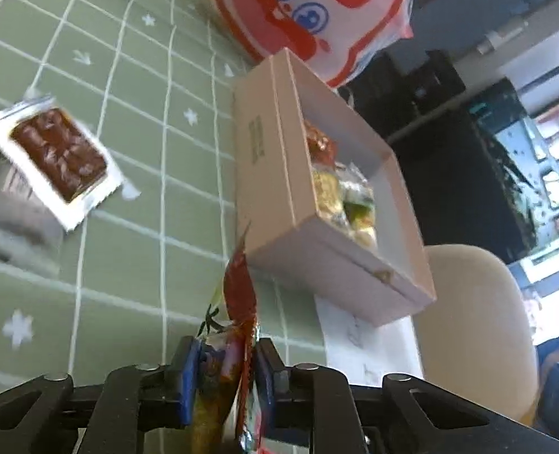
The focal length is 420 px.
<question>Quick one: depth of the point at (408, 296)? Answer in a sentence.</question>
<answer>From the viewpoint of this photo, the point at (408, 296) is 14.3 in away.</answer>
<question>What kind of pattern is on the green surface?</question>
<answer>White grid lines and stars</answer>
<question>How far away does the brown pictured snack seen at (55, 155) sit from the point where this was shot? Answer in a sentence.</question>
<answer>From where the picture was taken, the brown pictured snack seen at (55, 155) is about 7.4 in away.</answer>
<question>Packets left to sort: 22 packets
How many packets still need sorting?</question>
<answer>There are 22 packets left to sort.</answer>
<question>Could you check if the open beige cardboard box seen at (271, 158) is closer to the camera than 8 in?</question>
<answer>No.</answer>
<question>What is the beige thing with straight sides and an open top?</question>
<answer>An open box</answer>
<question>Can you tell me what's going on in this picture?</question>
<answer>A dark gripper is at a shiny, colourful packet on a green patterned surface, near an open beige box with small packets inside.</answer>
